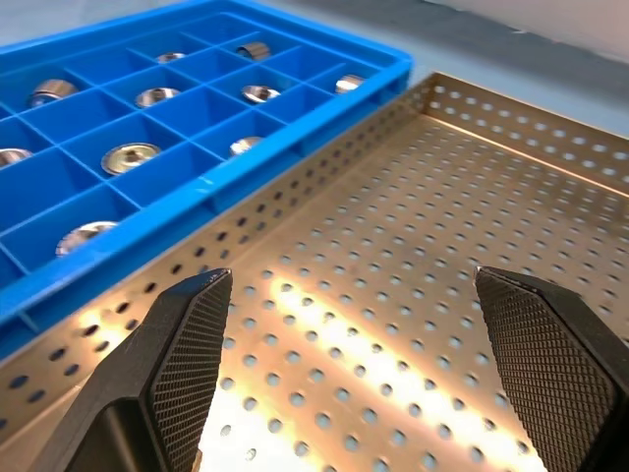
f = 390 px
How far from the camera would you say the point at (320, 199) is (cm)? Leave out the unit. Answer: 29.4
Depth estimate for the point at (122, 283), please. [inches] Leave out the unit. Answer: 7.2
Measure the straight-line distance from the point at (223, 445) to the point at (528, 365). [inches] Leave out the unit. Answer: 5.8
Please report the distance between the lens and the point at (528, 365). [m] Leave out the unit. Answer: 0.078
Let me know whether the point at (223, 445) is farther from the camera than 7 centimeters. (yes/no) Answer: yes
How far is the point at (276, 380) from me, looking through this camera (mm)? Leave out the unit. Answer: 199
